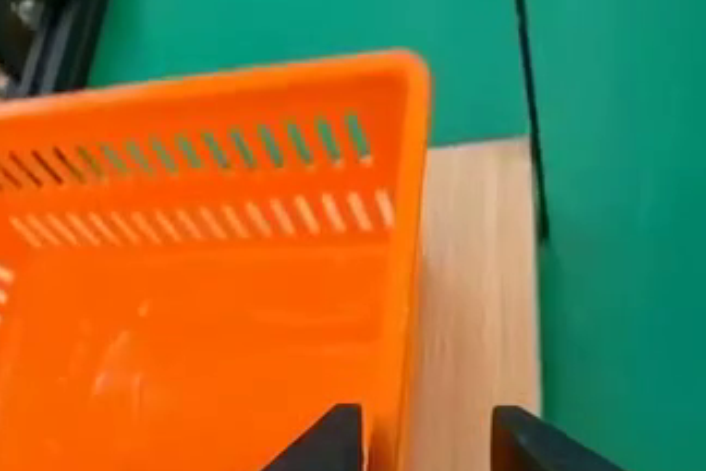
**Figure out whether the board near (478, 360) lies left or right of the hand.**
right

